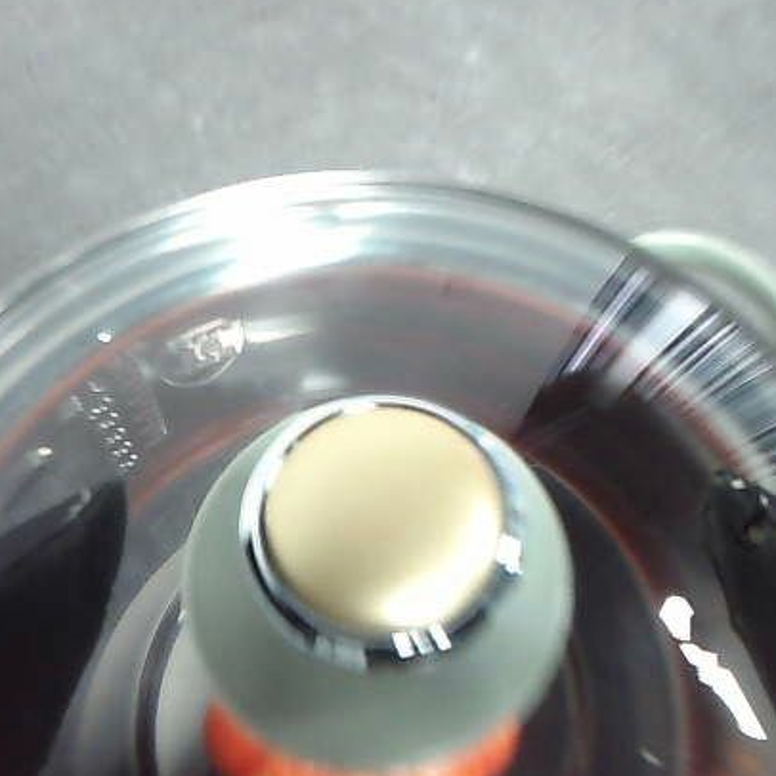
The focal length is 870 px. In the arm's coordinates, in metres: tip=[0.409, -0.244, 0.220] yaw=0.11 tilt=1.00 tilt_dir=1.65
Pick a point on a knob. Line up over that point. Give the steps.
Knob: pixel (369, 754)
Going straight down, the gripper lands at: (416, 535)
Offset right in the picture ~ -0.006 m
Offset up in the picture ~ -0.028 m
Picture right, in the arm's axes = (cos(yaw), sin(yaw)) = (cos(0.11), sin(0.11)) = (0.994, 0.110)
Picture up, in the arm's axes = (-sin(yaw), cos(yaw)) = (-0.110, 0.994)
Move = offset right * picture right + offset up * picture up = -0.006 * (0.994, 0.110) + (-0.028) * (-0.110, 0.994) = (-0.003, -0.028) m
Goal = tip + move = (0.409, -0.244) + (-0.003, -0.028) = (0.406, -0.272) m
Distance to move = sqrt((-0.003)**2 + (-0.028)**2) = 0.028 m
Lined up to begin with (within 0.02 m)? 0.028 >= 0.02, so no
